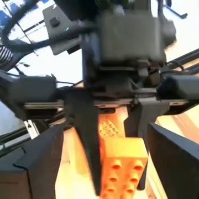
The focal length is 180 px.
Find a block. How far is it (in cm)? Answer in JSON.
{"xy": [122, 162], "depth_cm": 12.9}
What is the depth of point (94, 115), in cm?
14.9
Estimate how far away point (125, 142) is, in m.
0.14
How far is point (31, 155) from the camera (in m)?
0.07
